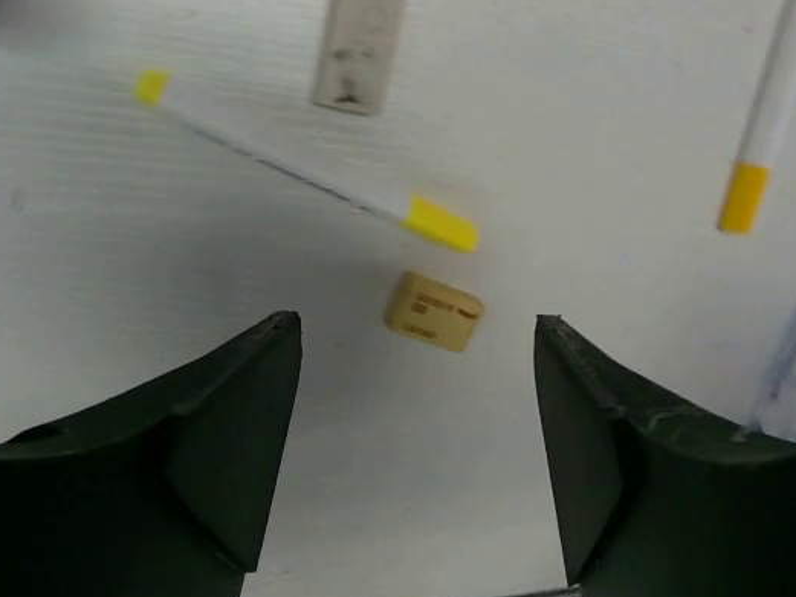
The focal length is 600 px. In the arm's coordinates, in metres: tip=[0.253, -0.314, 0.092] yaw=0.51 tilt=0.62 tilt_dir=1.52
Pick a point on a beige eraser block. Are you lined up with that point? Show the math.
Beige eraser block: at (428, 310)
Where the gripper would land if it went straight down: (347, 233)
Gap right in the image: about 0.027 m
Gap up in the image: about -0.030 m
Image right, in the arm's axes = (cos(yaw), sin(yaw)) = (cos(0.51), sin(0.51)) = (0.873, 0.488)
Image up, in the arm's axes = (-sin(yaw), cos(yaw)) = (-0.488, 0.873)
Move = gap right * image right + gap up * image up = 0.027 * (0.873, 0.488) + (-0.030) * (-0.488, 0.873) = (0.038, -0.013) m
Goal = tip + move = (0.253, -0.314) + (0.038, -0.013) = (0.291, -0.327) m
Length of the move = sqrt(0.038^2 + (-0.013)^2) = 0.040 m
Lined up (within 0.02 m)? 0.040 >= 0.02, so no
